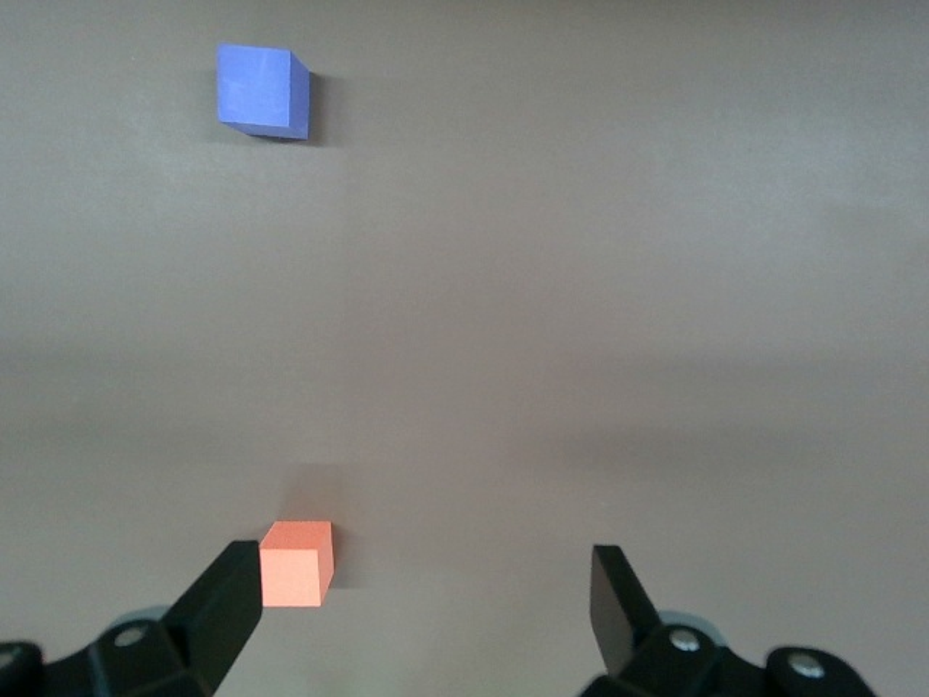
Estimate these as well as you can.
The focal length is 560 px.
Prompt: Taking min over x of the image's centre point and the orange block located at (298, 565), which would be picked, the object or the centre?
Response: the object

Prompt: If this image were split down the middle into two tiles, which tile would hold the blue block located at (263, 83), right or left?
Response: left

